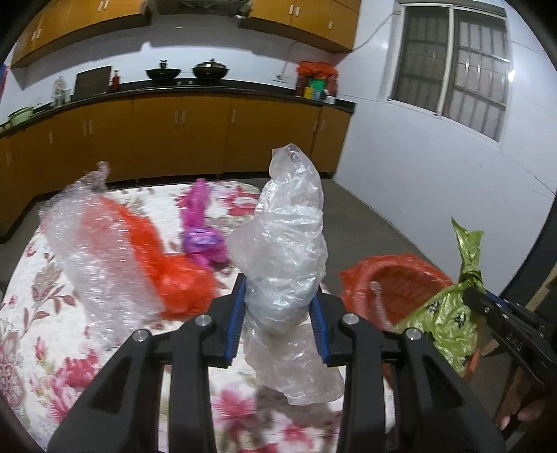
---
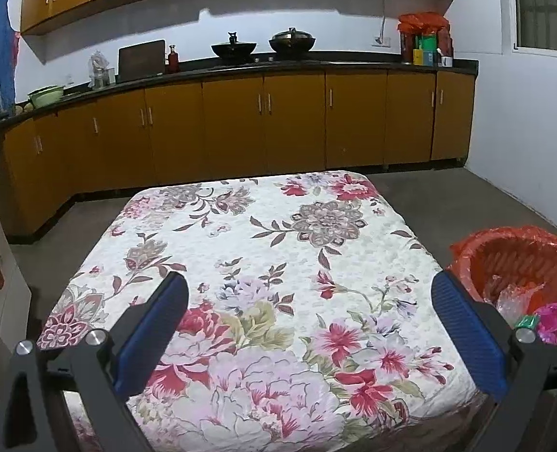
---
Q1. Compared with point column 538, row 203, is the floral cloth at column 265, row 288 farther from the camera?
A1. Nope.

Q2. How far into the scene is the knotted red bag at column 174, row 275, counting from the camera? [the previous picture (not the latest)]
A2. Around 209 millimeters.

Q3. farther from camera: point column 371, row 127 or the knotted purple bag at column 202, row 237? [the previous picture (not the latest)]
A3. point column 371, row 127

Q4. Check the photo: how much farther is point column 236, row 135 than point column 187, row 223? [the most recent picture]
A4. I'd say 1242 millimeters.

